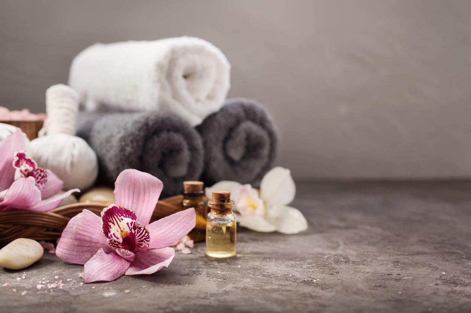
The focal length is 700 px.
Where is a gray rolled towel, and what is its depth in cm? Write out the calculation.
Location: (144, 146)
Opposite edges: (78, 129), (202, 161)
Apparent size = sqrt((202 - 78)**2 + (161 - 129)**2) = 128 px
Actual size ~ 12.7 cm
Depth = focal length * actual size / apparent size = 700 * 12.7 / 128 = 69.5 cm
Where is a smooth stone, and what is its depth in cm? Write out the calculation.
Location: (99, 195)
Opposite edges: (80, 197), (114, 194)
Apparent size = sqrt((114 - 80)**2 + (197 - 194)**2) = 34 px
Actual size ~ 3.3 cm
Depth = focal length * actual size / apparent size = 700 * 3.3 / 34 = 67.9 cm
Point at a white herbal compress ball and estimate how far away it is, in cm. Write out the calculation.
Location: (65, 142)
Opposite edges: (51, 86), (75, 187)
Apparent size = sqrt((75 - 51)**2 + (187 - 86)**2) = 104 px
Actual size ~ 10.1 cm
Depth = focal length * actual size / apparent size = 700 * 10.1 / 104 = 68.0 cm
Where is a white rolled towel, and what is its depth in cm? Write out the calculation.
Location: (153, 76)
Opposite edges: (70, 73), (228, 79)
Apparent size = sqrt((228 - 70)**2 + (79 - 73)**2) = 158 px
Actual size ~ 16.5 cm
Depth = focal length * actual size / apparent size = 700 * 16.5 / 158 = 73.1 cm
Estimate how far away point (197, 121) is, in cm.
73.4
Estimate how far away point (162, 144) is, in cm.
68.4
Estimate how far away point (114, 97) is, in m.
0.76
